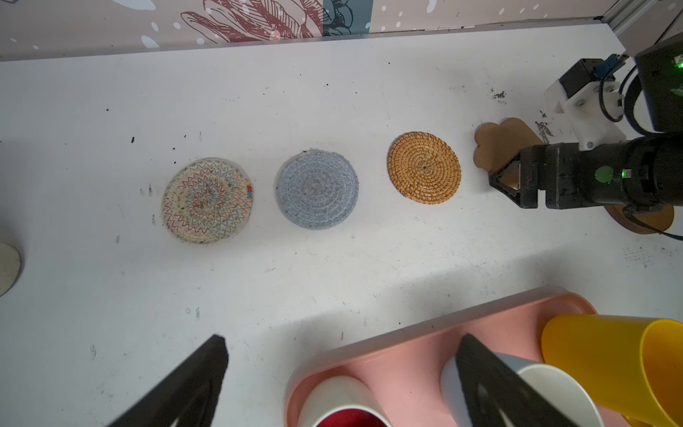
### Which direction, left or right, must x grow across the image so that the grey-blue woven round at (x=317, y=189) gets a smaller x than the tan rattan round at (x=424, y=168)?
right

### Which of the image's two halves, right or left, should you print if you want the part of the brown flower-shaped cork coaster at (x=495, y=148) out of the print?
left

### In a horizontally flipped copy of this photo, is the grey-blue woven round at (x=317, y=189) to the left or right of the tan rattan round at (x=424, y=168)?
right

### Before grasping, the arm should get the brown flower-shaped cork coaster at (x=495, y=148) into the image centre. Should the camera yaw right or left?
right

